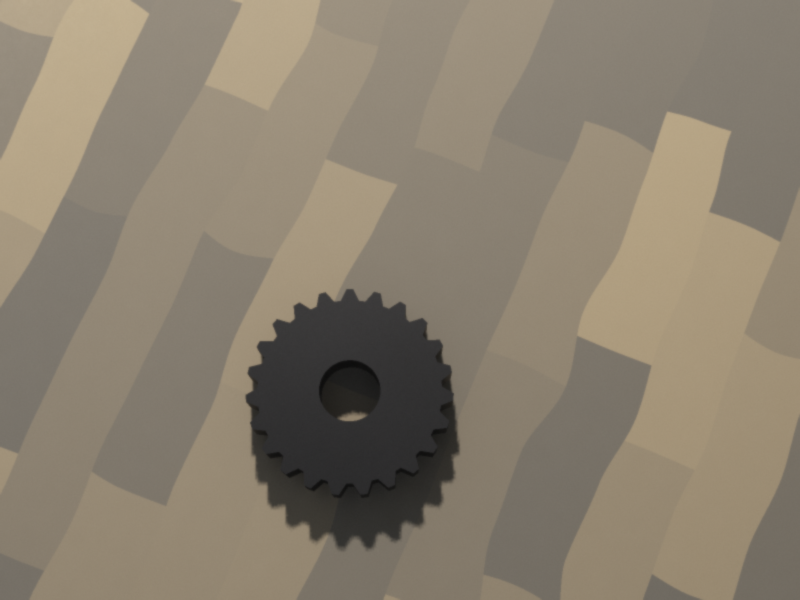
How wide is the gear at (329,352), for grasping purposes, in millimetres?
44 mm

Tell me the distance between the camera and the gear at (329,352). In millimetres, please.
281 mm

